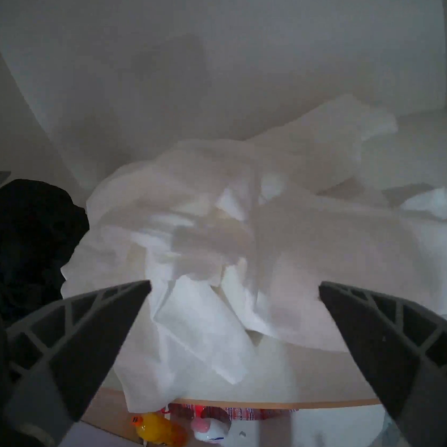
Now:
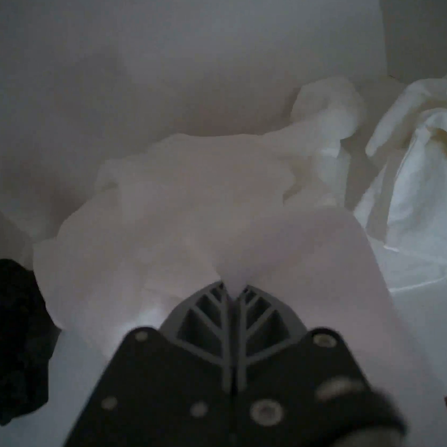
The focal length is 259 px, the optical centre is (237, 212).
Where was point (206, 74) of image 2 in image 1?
[274, 75]
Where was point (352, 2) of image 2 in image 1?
[420, 37]
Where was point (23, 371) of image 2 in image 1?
[41, 285]
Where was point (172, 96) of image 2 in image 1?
[239, 89]
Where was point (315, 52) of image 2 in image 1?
[377, 75]
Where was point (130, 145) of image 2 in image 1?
[192, 125]
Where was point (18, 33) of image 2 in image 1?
[120, 2]
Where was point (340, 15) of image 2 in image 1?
[406, 46]
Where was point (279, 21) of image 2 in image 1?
[350, 41]
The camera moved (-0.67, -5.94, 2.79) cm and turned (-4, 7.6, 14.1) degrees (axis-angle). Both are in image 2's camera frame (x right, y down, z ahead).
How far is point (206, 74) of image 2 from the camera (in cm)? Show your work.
Match in image 1: (274, 75)
Lens distortion: small
Corrected for the turn = (274, 75) rotated by (4, -7.6, -14.1) degrees = (203, 50)
Parallax in y = 50 - 74 = -24 px
Pixels from centre = 50 - 212 = -162 px
Depth = (focal length * move down - pixels from centre * move ahead) / parallax = (259 * (-5.94) - (-162) * 2.79) / (-24) = (-1538.46 - (-451.98)) / (-24) = -1086.48 / (-24) = 45.3 cm
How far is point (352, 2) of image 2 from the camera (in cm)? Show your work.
Match in image 1: (420, 37)
Lens distortion: too large to triangulate
Depth ≈ 40.1 cm
